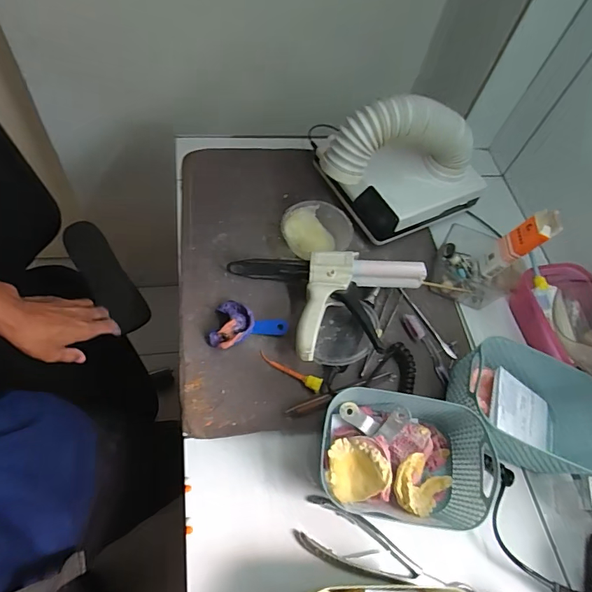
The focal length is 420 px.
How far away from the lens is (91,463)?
1.628ft

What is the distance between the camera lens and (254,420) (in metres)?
0.49

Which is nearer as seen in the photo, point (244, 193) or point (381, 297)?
point (381, 297)

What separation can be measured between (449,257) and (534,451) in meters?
0.29

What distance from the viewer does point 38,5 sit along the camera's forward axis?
2.216 feet

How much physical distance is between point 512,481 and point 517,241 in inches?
11.66

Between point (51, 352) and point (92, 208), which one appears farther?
point (92, 208)

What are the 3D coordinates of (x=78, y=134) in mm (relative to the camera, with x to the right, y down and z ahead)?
(-472, -349, 906)

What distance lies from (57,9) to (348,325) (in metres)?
0.69

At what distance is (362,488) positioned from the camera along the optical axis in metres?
0.42

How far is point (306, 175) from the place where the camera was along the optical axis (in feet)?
2.25

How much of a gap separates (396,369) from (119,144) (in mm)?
782

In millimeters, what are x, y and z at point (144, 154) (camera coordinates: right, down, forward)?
(-345, -323, 953)

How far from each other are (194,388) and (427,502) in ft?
0.95

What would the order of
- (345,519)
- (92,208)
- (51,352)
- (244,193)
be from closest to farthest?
(345,519)
(51,352)
(244,193)
(92,208)

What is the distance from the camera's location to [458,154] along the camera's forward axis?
0.58 m

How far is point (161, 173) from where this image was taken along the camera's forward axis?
100.1 cm

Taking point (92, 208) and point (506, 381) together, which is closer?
point (506, 381)

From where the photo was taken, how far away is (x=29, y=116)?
0.87 m

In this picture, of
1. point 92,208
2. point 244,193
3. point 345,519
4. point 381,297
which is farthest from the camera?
point 92,208

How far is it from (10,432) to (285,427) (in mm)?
282

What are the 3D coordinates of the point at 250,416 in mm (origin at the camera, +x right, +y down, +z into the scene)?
(-53, 142, 495)

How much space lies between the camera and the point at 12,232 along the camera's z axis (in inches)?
27.86
